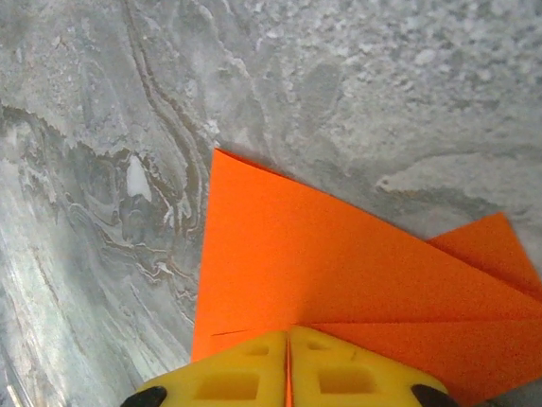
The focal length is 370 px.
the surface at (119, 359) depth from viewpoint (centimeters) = 20.1
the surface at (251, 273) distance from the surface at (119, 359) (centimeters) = 13.9
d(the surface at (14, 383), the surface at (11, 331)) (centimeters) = 11.7
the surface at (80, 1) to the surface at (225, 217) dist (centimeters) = 13.1
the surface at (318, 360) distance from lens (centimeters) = 7.2
